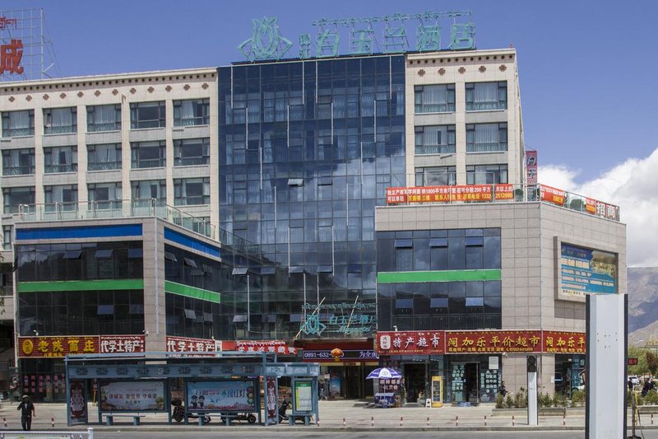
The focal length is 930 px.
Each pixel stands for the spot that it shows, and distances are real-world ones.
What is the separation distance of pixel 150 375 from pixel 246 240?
111 ft

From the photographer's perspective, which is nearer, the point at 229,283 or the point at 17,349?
the point at 17,349

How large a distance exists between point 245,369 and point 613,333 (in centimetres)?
3302

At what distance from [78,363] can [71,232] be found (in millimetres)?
14235

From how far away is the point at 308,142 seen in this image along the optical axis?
3000 inches

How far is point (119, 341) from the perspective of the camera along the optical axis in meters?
62.0

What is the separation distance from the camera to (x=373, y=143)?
75.4m

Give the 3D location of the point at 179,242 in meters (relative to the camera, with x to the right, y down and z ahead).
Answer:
(-10.72, 1.65, 66.62)

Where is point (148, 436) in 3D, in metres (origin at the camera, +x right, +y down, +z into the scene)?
(-7.71, 9.23, 39.62)

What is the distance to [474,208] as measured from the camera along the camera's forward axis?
62.1 m

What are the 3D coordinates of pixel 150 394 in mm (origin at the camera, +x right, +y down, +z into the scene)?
(-8474, 8299, 43969)

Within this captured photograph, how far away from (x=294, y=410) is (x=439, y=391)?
2044 cm

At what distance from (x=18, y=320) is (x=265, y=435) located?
31.3m

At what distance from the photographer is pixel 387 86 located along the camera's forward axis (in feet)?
248

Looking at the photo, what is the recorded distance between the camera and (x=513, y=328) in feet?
201

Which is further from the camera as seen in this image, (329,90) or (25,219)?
(329,90)

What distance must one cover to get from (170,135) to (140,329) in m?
22.0

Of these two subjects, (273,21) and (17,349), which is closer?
(17,349)

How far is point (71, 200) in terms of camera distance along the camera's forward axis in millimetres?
79000

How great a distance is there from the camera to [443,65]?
2953 inches

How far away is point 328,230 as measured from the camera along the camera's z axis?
75.4 meters
